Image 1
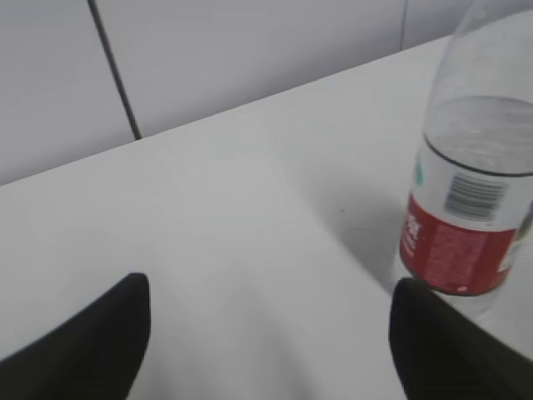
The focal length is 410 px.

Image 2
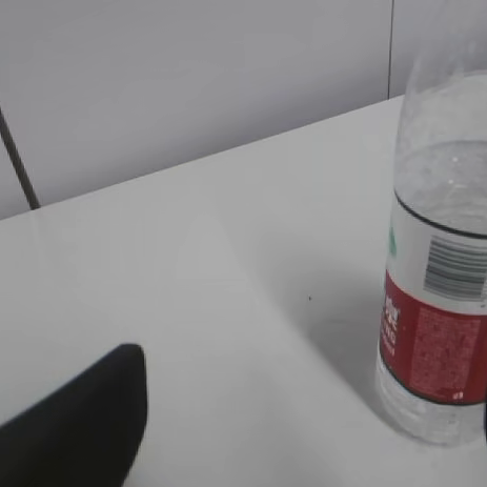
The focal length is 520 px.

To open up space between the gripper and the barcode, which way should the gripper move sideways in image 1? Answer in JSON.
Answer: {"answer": "left"}
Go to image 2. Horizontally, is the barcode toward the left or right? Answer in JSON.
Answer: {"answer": "right"}
